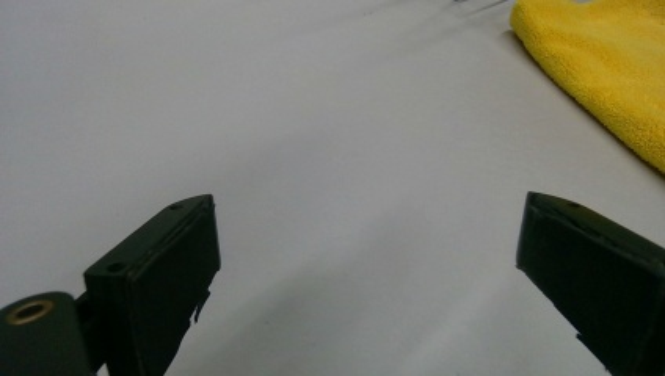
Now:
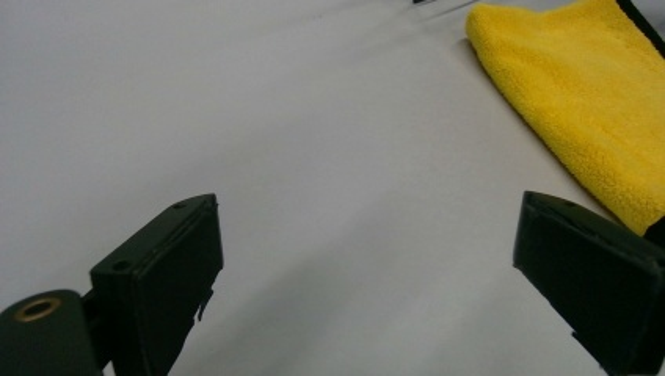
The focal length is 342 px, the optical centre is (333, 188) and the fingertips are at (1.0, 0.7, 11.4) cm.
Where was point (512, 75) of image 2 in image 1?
[562, 60]
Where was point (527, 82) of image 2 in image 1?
[578, 65]
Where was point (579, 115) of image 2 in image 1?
[634, 93]
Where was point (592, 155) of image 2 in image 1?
[652, 129]
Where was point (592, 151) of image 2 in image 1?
[652, 125]
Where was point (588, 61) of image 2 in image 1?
[636, 46]
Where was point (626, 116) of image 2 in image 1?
out of view
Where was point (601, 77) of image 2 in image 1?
[650, 59]
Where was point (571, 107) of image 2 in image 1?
[625, 86]
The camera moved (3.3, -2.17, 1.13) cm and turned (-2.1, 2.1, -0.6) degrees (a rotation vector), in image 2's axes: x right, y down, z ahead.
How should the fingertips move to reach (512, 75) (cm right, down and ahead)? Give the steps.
Same point in image 1: (562, 60)
Lens distortion: small
Without the rotation = (562, 60) rotated by (2.1, -2.1, 0.6) degrees = (549, 51)
Shift in x = 549 - 512 = 37 px
Pixels from centre = 549 - 333 = 216 px
Depth = (focal length * move right - pixels from centre * move ahead) / shift = (342 * 3.3 - 216 * 1.13) / 37 = (1128.6 - 244.08) / 37 = 884.52 / 37 = 23.9 cm
Right of the camera: about 12.7 cm
Down from the camera: about -8.0 cm
Offset = (right, down, depth) - fingertips = (12.7, -8.0, 23.9) - (1.0, 0.7, 11.4) = (11.7, -8.7, 12.5) cm
Would closing now pinch that exact spot? no
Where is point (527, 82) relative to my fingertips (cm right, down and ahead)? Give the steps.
Same point in image 1: (578, 65)
Lens distortion: small
Without the rotation = (578, 65) rotated by (2.1, -2.1, 0.6) degrees = (564, 56)
Shift in x = 564 - 527 = 37 px
Pixels from centre = 564 - 333 = 231 px
Depth = (focal length * move right - pixels from centre * move ahead) / shift = (342 * 3.3 - 231 * 1.13) / 37 = (1128.6 - 261.03) / 37 = 867.57 / 37 = 23.4 cm
Right of the camera: about 13.4 cm
Down from the camera: about -7.4 cm
Offset = (right, down, depth) - fingertips = (13.4, -7.4, 23.4) - (1.0, 0.7, 11.4) = (12.4, -8.1, 12.0) cm
Would closing now pinch that exact spot? no
